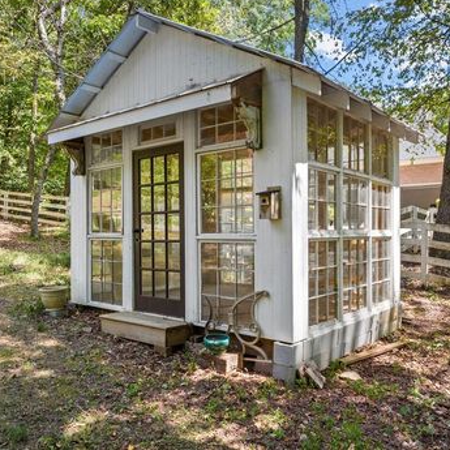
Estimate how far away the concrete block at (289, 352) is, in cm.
394.7
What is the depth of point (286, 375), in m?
3.928
